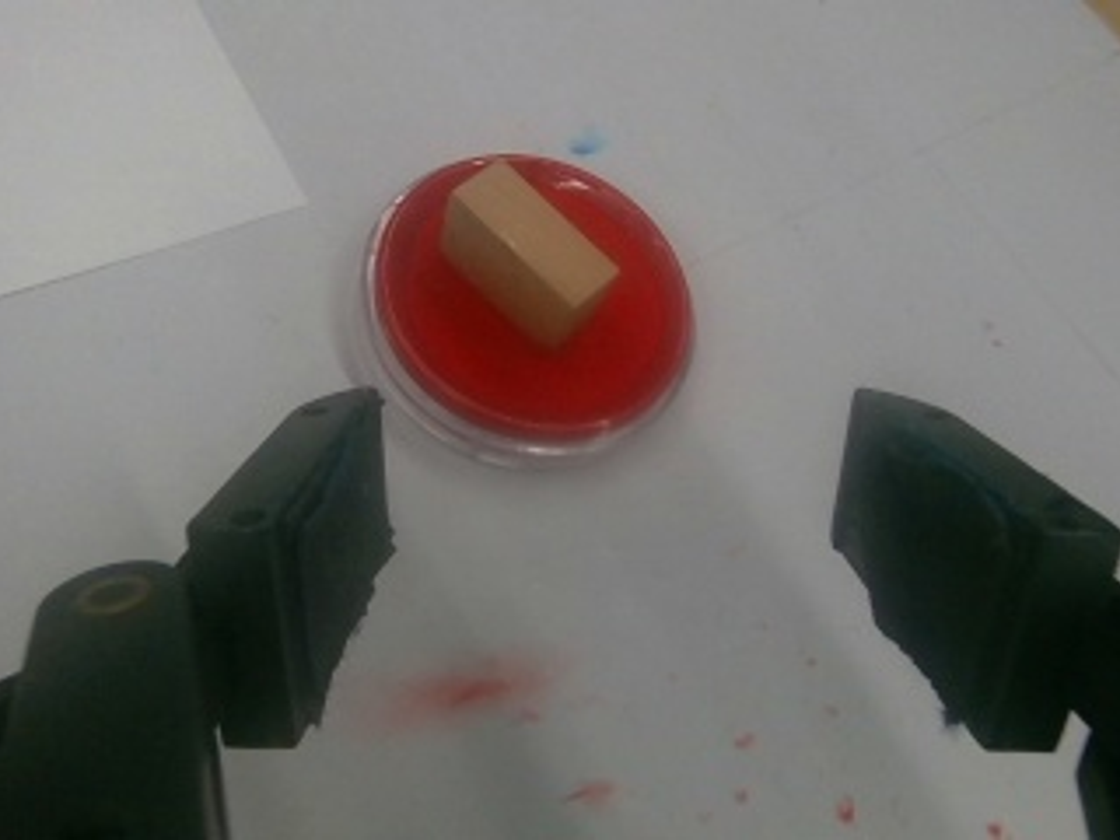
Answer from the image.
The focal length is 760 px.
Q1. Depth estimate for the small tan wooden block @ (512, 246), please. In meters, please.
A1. 0.15

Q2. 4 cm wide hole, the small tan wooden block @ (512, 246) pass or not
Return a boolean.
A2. true

